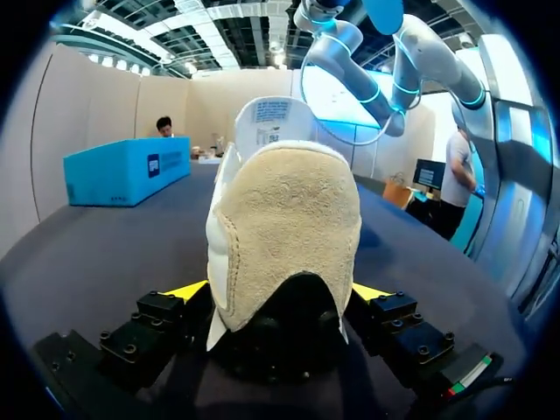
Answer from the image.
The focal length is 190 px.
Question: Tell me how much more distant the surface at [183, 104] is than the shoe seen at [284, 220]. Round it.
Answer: 201 cm

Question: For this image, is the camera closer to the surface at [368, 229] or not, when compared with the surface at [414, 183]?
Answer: yes

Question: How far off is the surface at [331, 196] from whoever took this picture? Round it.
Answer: 6 cm

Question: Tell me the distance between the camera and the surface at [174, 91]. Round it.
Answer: 185 cm

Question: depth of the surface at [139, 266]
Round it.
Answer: 15 cm

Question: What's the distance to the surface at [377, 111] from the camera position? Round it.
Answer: 41 cm

